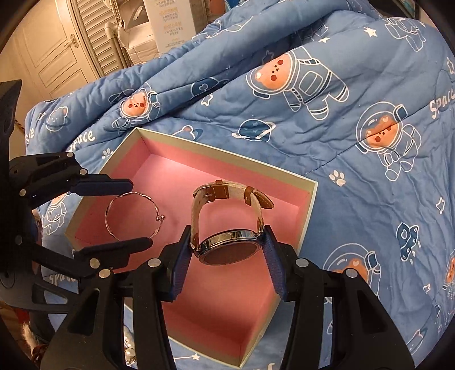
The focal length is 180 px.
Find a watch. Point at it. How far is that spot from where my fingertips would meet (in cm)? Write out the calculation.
Where the fingertips would meet: pixel (228, 231), depth ≈ 12.9 cm
Watch: pixel (228, 247), depth ≈ 9.6 cm
Ahead = object depth - fingertip depth = 9.6 - 12.9 = -3.3 cm
Right of the fingertips ≈ 0.0 cm
Down from the fingertips ≈ 0.0 cm
Total distance = sqrt(ahead^2 + right^2 + down^2) = sqrt((-3.3)^2 + 0.0^2 + 0.0^2) = 3.3 cm
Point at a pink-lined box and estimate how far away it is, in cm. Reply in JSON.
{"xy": [223, 311], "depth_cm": 12.3}
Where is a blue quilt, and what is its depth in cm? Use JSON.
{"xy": [337, 94], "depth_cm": 13.8}
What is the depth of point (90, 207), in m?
0.15
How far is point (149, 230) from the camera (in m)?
0.17
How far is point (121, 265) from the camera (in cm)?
9.4
